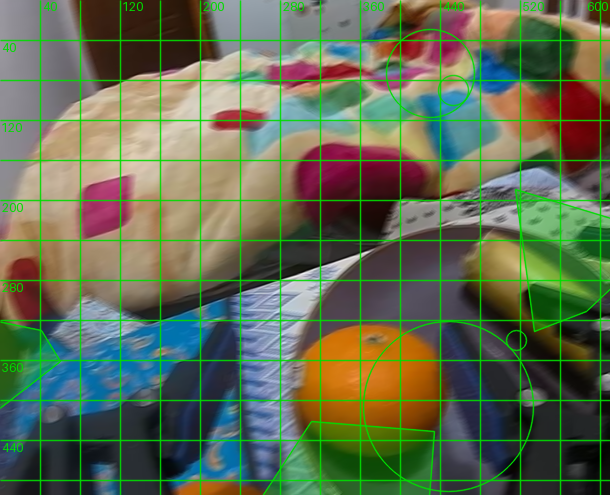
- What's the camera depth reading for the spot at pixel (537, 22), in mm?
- ~439 millimeters.
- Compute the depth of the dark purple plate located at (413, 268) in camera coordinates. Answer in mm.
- ~206 millimeters.
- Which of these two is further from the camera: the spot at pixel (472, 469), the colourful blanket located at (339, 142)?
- The colourful blanket located at (339, 142).
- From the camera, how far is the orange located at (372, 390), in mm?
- ~114 millimeters.
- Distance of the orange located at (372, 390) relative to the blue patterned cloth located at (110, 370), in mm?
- ~185 millimeters.
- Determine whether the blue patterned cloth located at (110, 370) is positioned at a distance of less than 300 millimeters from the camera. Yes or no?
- Yes.
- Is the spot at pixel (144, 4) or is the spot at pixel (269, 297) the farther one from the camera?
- The spot at pixel (144, 4).
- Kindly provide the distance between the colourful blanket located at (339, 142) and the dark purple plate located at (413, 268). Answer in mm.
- ~210 millimeters.
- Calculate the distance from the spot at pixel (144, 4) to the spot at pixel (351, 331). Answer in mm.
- ~2578 millimeters.
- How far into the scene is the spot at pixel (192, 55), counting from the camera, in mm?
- ~2080 millimeters.
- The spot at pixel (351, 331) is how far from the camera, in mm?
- ~139 millimeters.
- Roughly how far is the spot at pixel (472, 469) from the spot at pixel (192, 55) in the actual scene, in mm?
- ~2571 millimeters.
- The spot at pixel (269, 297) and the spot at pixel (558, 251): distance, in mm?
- ~192 millimeters.
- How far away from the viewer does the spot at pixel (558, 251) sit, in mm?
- ~180 millimeters.
